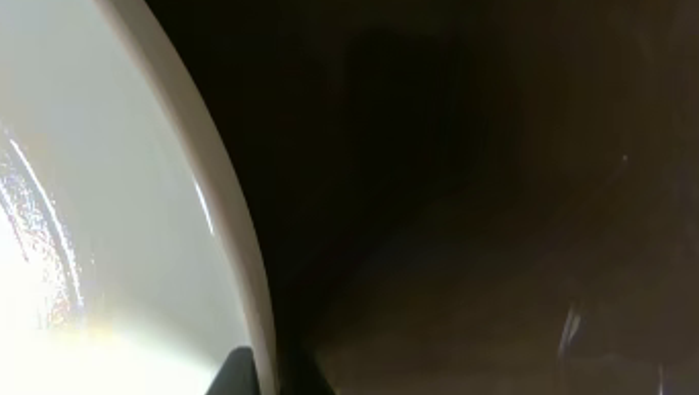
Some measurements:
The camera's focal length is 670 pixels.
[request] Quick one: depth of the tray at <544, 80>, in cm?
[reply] 8.0
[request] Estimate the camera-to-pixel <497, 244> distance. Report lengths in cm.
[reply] 9.0
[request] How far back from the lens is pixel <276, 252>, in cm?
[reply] 9.9
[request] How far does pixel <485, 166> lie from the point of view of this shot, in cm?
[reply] 8.6
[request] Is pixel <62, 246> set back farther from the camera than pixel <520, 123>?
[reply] Yes
